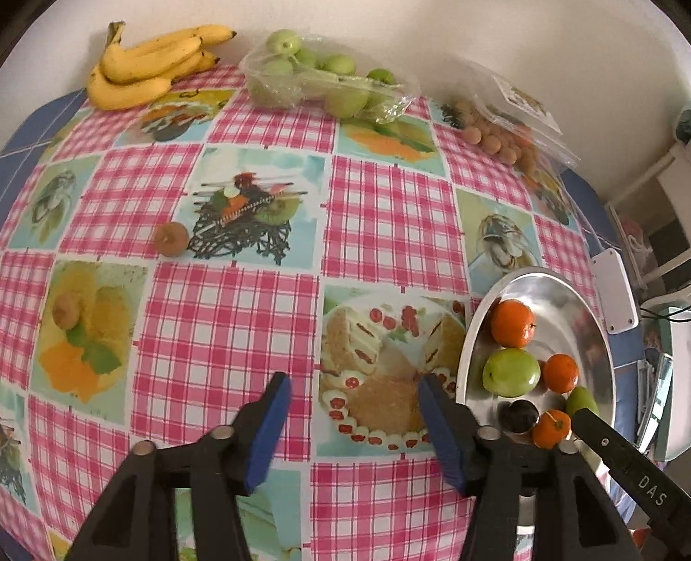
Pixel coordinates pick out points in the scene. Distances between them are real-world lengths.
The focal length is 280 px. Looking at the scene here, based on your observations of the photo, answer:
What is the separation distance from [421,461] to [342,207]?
0.655ft

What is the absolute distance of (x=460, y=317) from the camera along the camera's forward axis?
0.681 ft

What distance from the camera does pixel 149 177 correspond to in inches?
7.78

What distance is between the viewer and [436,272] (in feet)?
0.719

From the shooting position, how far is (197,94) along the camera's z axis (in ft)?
0.848

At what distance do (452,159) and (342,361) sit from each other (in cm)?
25.0

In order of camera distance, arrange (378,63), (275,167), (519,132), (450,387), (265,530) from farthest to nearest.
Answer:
1. (378,63)
2. (519,132)
3. (275,167)
4. (450,387)
5. (265,530)

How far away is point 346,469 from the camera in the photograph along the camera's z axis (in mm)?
147

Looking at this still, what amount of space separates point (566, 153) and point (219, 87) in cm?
44.8

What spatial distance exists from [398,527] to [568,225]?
0.409 metres

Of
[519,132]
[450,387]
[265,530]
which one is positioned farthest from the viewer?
[519,132]

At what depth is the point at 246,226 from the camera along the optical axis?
7.87 inches

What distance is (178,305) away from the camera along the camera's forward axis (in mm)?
166

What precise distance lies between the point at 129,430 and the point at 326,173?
25.0cm

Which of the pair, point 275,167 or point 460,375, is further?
point 275,167

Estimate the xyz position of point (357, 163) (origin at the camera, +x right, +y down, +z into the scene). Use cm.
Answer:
(1.1, -10.9, 24.7)

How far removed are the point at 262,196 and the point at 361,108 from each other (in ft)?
0.455

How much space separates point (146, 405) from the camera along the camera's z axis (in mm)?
135

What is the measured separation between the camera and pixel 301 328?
0.588ft

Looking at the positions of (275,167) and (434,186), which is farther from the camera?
(434,186)

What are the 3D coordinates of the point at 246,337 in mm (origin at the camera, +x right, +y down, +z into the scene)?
(-63, 35, 169)

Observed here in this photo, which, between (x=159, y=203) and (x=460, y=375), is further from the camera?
(x=159, y=203)

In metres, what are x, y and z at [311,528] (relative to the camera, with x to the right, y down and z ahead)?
(-0.023, 0.153, 0.125)
